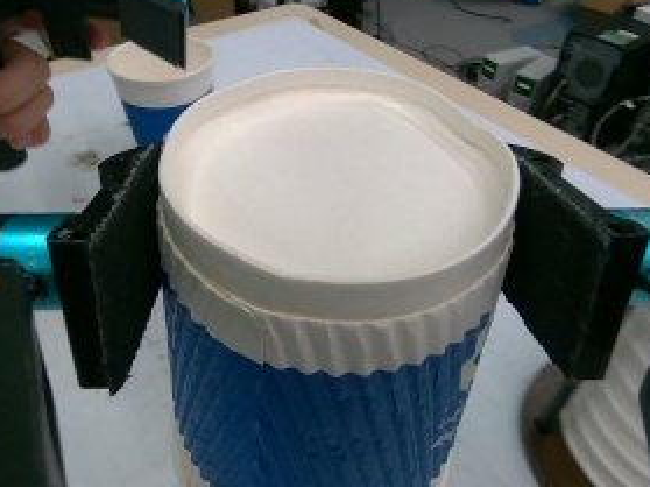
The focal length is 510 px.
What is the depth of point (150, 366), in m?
0.281
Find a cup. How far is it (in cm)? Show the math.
Pixel: (159, 87)
Endpoints: (119, 94), (210, 88)
Span in pixels = √((210 - 119)² + (94 - 88)²) = 91 px
Physical span ≈ 6.4 cm
Distance from the camera = focal length · physical span / span in pixels = 510 · 6.4 / 91 = 35.9 cm
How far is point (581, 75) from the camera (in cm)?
143.6
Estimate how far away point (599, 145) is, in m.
1.521
